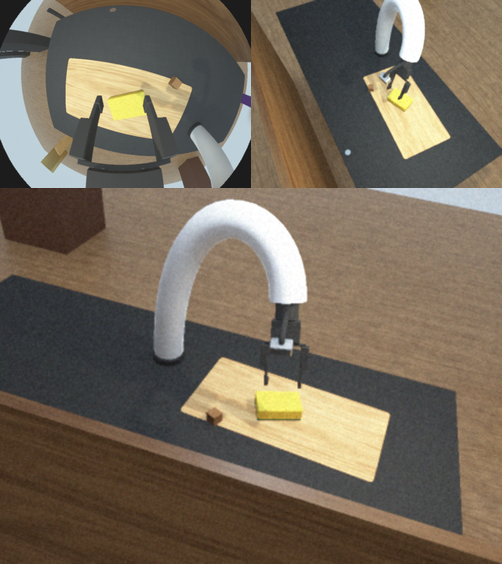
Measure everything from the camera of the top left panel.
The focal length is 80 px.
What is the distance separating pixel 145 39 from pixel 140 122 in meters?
0.284

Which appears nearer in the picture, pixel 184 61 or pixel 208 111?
pixel 184 61

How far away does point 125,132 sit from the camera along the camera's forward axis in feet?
1.003

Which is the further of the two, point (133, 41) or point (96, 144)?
point (96, 144)

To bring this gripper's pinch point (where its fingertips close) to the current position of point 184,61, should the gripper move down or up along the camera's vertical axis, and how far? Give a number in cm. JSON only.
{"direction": "up", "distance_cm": 12.6}

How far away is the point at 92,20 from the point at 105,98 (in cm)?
31.2

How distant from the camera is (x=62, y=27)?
221mm

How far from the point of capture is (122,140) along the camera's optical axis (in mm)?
320

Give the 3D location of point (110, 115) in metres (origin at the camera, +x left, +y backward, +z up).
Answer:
(0.057, -0.294, -0.080)

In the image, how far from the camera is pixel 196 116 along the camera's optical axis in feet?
0.854

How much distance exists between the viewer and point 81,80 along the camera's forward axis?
0.899 feet

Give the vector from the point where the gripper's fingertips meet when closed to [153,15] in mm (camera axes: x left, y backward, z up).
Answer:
(-103, -53, 294)

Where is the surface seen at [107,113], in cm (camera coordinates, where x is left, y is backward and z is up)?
(6.6, -29.3, -7.3)

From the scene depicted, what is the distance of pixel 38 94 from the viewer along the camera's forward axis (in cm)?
128.8

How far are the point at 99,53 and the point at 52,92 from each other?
320 millimetres

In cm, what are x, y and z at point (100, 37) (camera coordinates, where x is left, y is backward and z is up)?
(8.7, -23.0, 19.5)

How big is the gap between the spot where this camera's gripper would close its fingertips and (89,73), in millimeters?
197

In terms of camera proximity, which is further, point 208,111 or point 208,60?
point 208,111

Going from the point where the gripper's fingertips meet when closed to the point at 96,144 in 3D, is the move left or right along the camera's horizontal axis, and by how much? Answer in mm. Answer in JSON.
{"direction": "left", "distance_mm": 143}

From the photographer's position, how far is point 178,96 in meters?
0.251

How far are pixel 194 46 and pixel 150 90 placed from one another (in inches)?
9.95

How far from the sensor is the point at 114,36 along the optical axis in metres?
0.226

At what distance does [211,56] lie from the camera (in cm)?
19.0

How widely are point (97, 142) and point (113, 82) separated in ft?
0.997

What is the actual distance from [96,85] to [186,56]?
333mm
